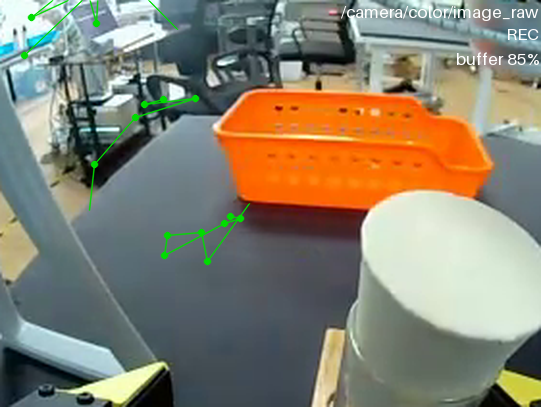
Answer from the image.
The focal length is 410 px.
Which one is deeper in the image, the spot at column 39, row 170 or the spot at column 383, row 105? When the spot at column 383, row 105 and the spot at column 39, row 170 are compared by camera distance, the farther is the spot at column 383, row 105.
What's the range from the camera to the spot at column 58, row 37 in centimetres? The spot at column 58, row 37 has a depth from the camera of 239cm.
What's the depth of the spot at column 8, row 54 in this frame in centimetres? Seen from the camera, the spot at column 8, row 54 lies at a depth of 249cm.
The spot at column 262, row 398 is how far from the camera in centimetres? From the lens, the spot at column 262, row 398 is about 26cm away.
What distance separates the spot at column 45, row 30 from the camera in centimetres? From where the picture was taken, the spot at column 45, row 30 is about 268cm away.
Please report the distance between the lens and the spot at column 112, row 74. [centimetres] In camera coordinates, the spot at column 112, row 74 has a depth of 305cm.
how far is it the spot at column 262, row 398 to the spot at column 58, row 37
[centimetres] distance from the spot at column 262, row 398 to the spot at column 58, row 37 is roughly 289cm
